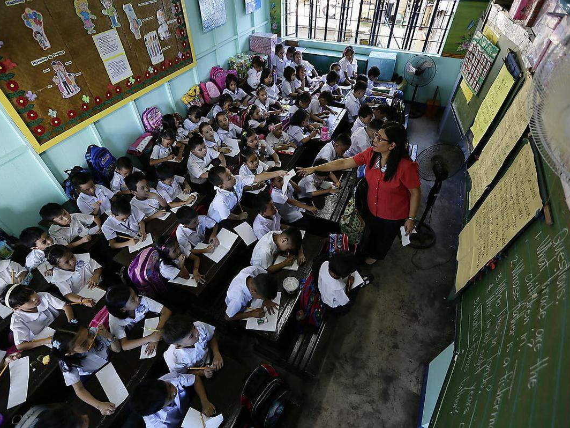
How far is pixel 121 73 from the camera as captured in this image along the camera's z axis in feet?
14.2

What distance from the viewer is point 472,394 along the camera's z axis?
68.8 inches

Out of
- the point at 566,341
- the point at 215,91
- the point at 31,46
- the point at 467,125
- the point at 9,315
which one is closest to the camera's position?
the point at 566,341

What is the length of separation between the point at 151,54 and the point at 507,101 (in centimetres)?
507

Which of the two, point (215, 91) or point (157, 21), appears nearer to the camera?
point (157, 21)

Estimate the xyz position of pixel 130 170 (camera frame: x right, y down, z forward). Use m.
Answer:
(-2.10, -0.59, 3.86)

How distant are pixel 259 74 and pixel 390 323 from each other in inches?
235

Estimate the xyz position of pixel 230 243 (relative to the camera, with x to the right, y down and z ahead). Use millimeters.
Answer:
(-573, 305, 2978)

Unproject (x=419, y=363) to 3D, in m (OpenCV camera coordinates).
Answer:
(1.37, 1.52, 2.94)

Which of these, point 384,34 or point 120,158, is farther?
point 384,34

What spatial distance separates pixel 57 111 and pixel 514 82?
5.22m

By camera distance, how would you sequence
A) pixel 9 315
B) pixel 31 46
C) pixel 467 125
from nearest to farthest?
pixel 9 315, pixel 31 46, pixel 467 125

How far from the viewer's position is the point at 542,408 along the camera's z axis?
3.80 feet

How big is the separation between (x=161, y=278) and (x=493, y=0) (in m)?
5.73

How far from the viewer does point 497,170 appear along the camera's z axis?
2.78 meters

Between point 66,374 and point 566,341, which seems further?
point 66,374

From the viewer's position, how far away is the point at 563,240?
5.16ft

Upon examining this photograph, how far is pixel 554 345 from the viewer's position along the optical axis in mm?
1271

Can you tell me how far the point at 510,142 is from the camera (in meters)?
2.68

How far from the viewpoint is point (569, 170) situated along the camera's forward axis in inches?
36.1

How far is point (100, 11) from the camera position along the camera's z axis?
383 cm

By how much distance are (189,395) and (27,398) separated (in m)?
1.12

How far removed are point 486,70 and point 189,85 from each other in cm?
504
